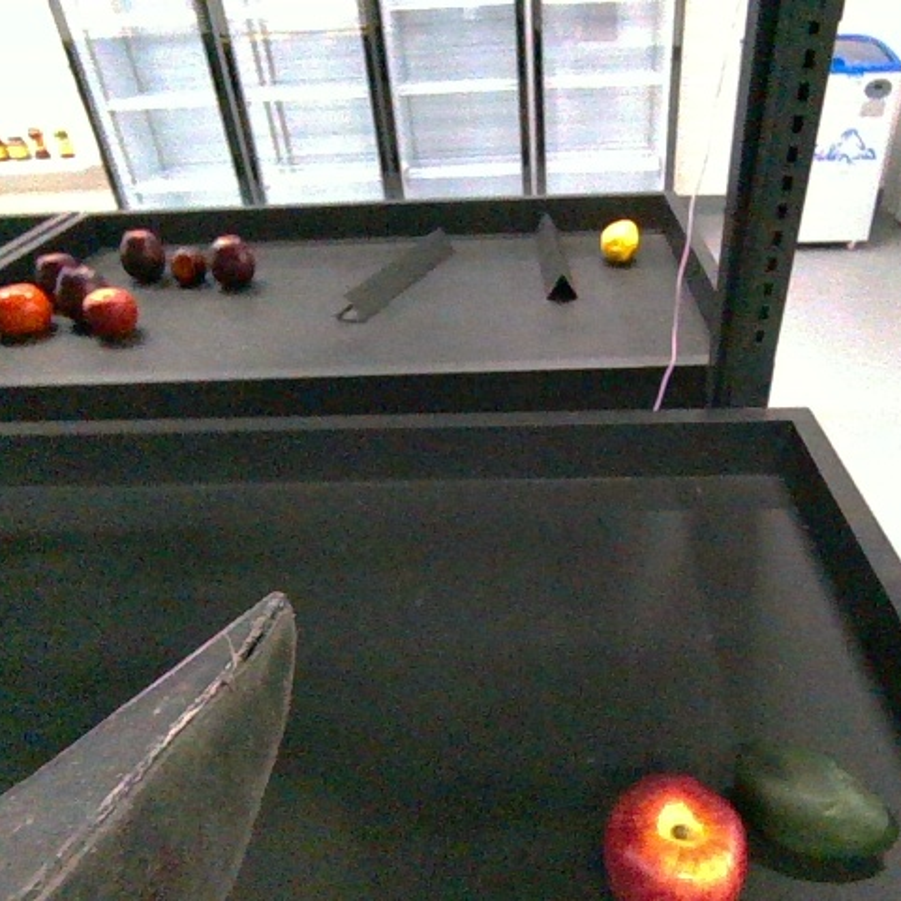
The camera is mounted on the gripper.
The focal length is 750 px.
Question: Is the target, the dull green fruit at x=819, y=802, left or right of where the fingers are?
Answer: right

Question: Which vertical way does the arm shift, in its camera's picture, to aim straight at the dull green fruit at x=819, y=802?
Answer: down

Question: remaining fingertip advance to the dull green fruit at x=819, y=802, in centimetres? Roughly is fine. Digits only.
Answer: 21

